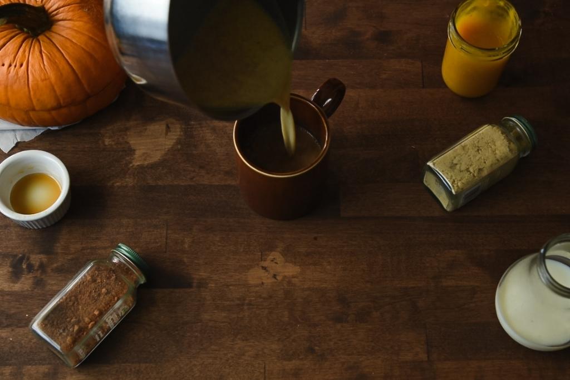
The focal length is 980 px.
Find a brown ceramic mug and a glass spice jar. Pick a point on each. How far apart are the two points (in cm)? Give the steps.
Brown ceramic mug: at (289, 183), depth ≈ 81.9 cm
Glass spice jar: at (91, 304), depth ≈ 84.1 cm
Difference in the image plane ≈ 19.9 cm
Depth difference = 84.1 - 81.9 = 2.2 cm
Total distance = sqrt(difference in the image plane^2 + depth difference^2) = sqrt(19.9^2 + 2.2^2) = 20.0 cm
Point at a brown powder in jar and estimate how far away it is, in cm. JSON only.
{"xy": [84, 306], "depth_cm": 84.1}
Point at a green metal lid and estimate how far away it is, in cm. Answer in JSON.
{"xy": [133, 257], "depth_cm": 84.9}
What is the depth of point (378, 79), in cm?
95.2
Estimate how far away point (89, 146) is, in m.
0.932
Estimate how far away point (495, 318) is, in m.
0.860
